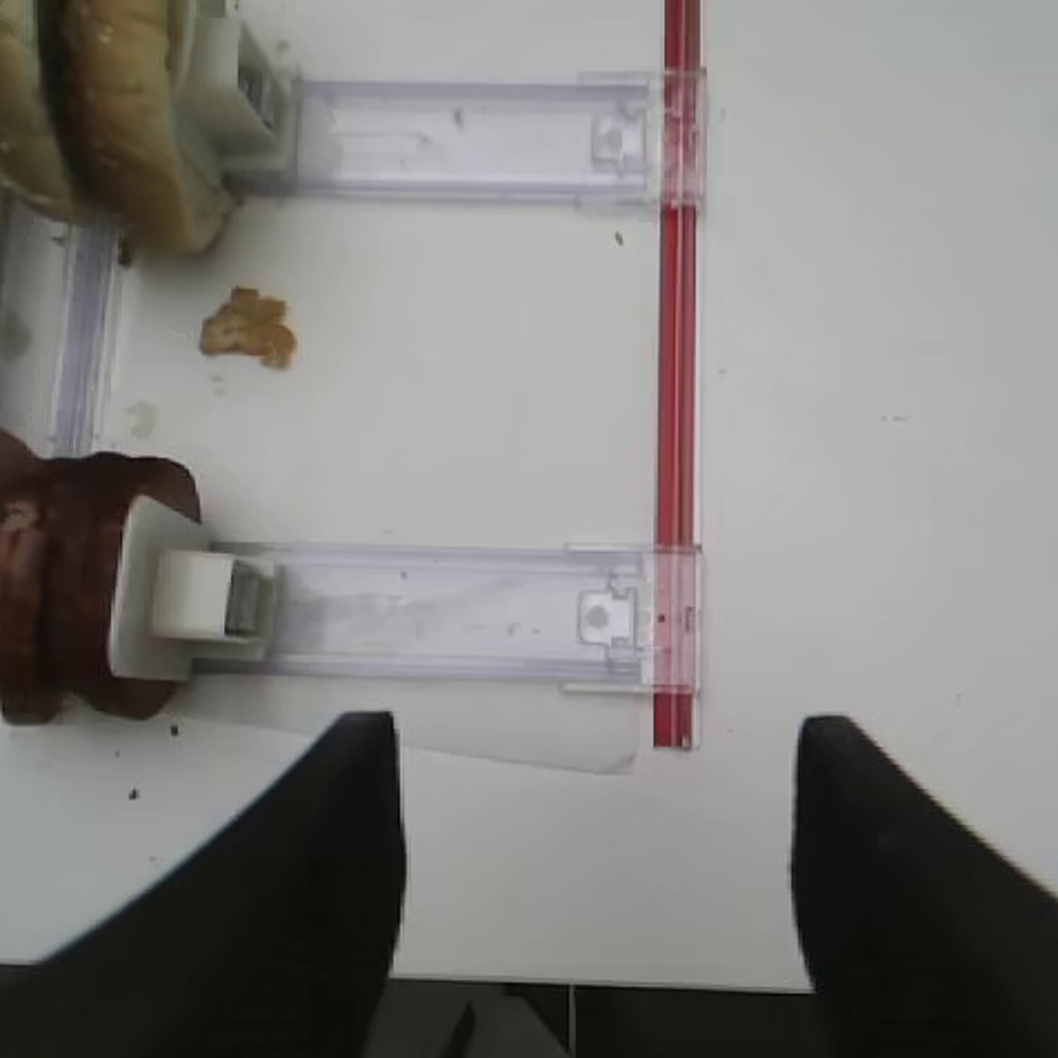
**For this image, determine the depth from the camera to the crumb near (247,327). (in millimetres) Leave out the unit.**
302

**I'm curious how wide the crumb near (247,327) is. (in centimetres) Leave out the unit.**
2.4

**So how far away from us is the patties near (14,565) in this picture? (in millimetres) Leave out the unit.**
232

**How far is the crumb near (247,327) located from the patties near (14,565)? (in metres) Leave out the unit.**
0.097

